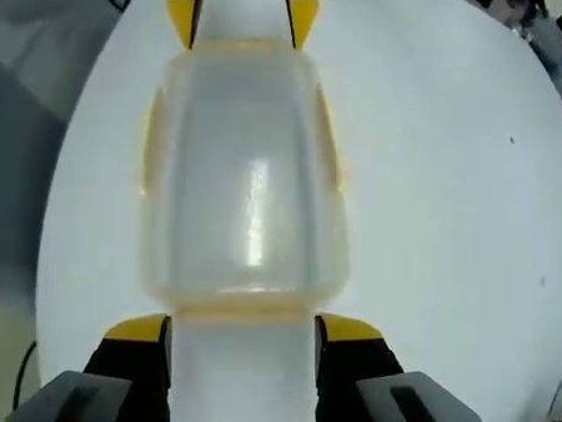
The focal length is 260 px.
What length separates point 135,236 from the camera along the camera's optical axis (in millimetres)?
187

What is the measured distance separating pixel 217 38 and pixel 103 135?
0.560ft

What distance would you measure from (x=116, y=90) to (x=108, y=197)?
12.6cm

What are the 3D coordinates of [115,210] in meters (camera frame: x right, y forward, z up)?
(-0.137, 0.190, -0.001)

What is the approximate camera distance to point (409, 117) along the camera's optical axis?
0.818 feet

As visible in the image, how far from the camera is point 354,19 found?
294 mm

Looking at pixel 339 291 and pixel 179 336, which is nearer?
pixel 179 336

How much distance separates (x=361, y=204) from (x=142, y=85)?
0.24m

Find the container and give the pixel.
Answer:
(242,196)

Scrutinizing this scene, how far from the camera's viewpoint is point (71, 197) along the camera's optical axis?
18.7 cm

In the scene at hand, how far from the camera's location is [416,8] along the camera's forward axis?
0.34 metres

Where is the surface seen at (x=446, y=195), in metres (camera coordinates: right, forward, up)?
(0.168, 0.229, 0.012)

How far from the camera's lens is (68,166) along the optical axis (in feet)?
0.64

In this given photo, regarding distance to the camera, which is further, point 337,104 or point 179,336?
point 337,104

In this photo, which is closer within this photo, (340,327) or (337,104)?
(340,327)

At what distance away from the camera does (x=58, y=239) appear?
0.576 ft

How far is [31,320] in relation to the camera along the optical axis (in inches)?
5.87
